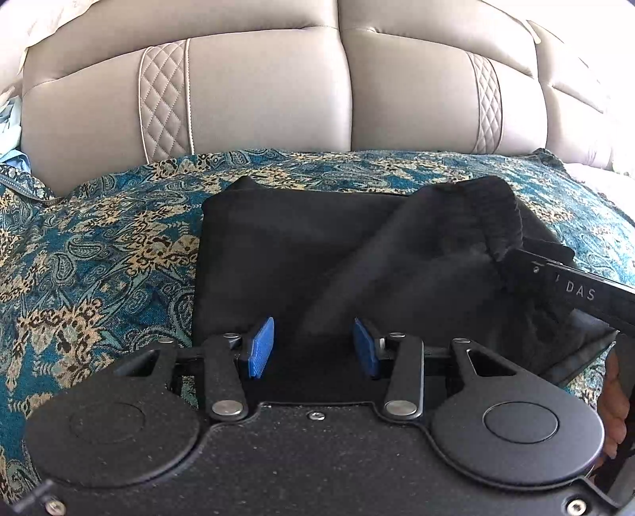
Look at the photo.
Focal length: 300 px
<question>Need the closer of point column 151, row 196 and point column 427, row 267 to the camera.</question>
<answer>point column 427, row 267</answer>
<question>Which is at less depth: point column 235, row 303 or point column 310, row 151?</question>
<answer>point column 235, row 303</answer>
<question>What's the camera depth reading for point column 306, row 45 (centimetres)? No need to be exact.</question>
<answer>roughly 44cm</answer>
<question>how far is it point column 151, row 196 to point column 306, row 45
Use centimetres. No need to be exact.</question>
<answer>roughly 37cm</answer>
